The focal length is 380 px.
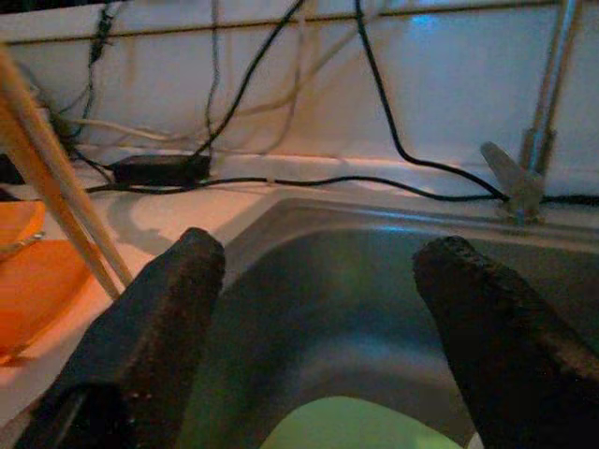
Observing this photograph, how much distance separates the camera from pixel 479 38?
362 millimetres

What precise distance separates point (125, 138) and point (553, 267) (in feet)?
1.940

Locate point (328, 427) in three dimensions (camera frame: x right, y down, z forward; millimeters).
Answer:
(27, 198, 352)

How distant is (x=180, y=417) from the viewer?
67 mm

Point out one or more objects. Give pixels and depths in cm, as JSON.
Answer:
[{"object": "green plate", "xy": [359, 425], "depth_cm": 35.5}]

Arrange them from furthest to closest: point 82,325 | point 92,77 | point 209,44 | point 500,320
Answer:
point 92,77, point 209,44, point 82,325, point 500,320

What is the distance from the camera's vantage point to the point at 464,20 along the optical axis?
1.183 ft

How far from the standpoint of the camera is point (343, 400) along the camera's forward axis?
1.247ft

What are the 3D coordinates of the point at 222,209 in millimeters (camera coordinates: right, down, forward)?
(-93, -12, 450)

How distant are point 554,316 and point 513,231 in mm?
339

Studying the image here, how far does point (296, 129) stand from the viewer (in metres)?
0.485

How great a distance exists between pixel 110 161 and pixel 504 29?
1.839 feet

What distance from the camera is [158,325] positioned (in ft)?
0.207

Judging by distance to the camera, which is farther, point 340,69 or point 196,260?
point 340,69

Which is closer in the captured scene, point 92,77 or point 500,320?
point 500,320

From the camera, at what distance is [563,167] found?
15.60 inches

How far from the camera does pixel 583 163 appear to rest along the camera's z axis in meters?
0.388

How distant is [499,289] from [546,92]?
34.7cm
